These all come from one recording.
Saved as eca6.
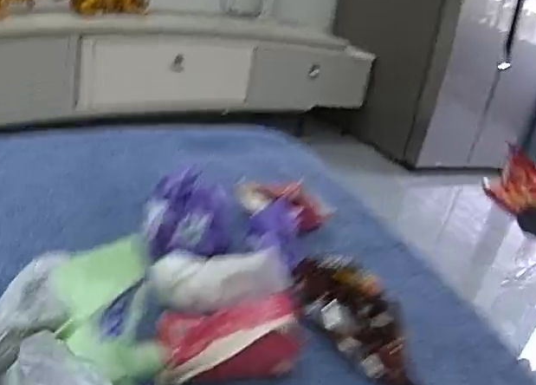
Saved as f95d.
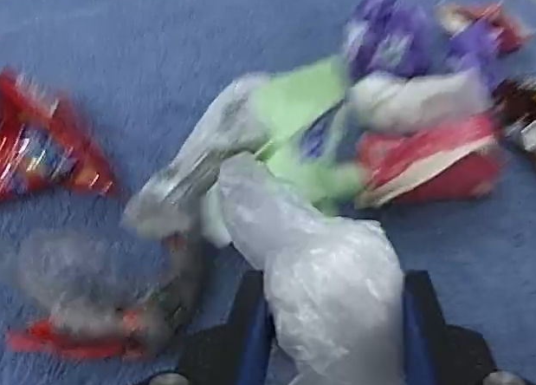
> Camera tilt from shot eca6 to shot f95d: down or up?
down
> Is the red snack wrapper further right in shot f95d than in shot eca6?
yes
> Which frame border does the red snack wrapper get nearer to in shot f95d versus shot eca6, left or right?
right
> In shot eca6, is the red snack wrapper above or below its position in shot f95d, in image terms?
below
